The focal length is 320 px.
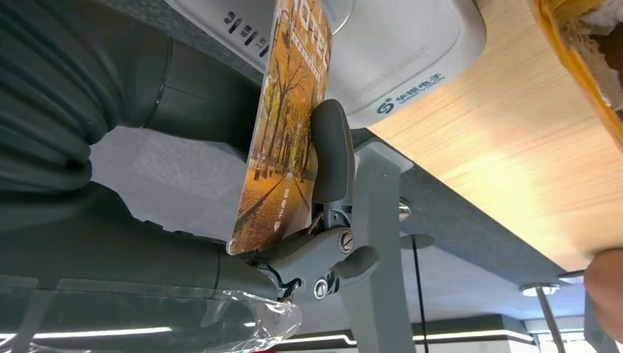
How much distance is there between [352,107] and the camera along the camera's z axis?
17.1 cm

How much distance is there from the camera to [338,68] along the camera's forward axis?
0.149 m

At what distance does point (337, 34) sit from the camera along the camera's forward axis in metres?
0.134

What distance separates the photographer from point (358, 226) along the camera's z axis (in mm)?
1366

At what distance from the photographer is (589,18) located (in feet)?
0.303
